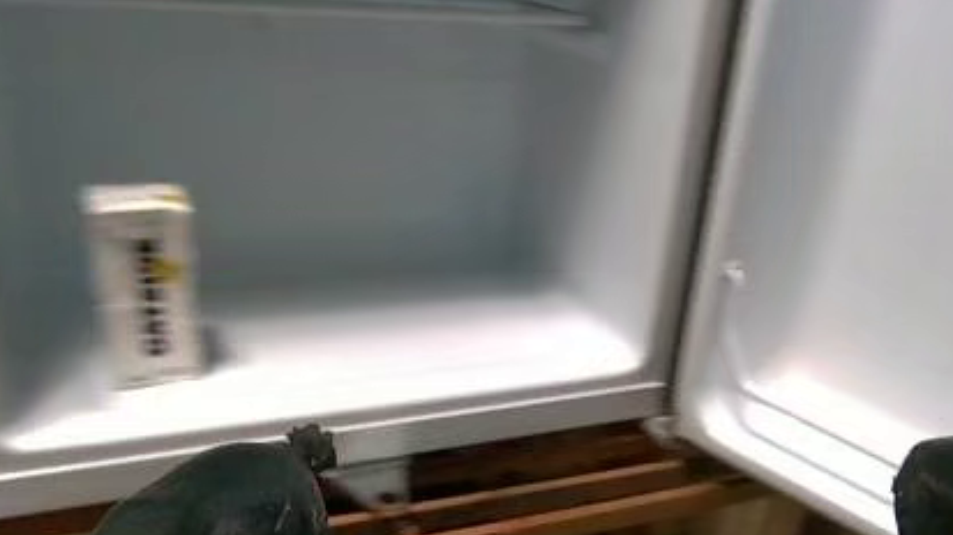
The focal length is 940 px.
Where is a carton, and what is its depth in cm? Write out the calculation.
Pixel: (144, 280)
Opposite edges: (133, 185), (164, 380)
Size in pixels = √((164 − 133)² + (380 − 185)²) = 197 px
Real size ≈ 9.9 cm
Distance from the camera = focal length × real size / size in pixels = 940 × 9.9 / 197 = 47.2 cm
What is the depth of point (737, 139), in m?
0.373
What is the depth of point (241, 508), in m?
0.078
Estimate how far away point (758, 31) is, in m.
0.354
